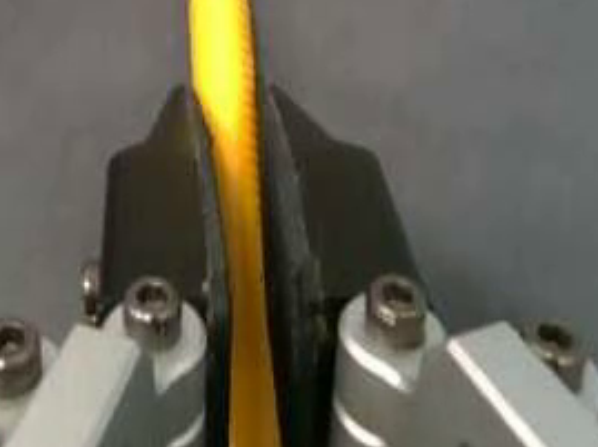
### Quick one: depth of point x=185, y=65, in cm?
15.6

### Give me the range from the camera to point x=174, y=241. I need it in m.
0.102

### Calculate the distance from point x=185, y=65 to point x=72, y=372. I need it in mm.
90

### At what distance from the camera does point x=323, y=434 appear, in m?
0.104

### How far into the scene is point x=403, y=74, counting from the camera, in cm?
16.1

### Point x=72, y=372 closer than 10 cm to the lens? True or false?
true

